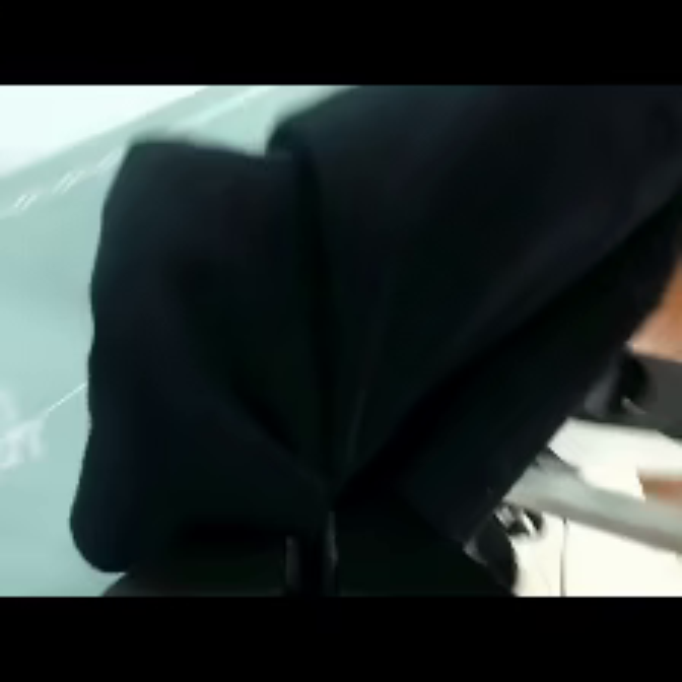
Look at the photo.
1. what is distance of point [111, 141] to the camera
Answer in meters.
0.471 m, roughly.
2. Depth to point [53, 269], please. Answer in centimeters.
It's 43.5 cm away.
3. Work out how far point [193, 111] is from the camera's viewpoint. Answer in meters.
0.515 m or so.
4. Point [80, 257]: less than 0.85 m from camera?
yes
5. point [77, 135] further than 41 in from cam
no
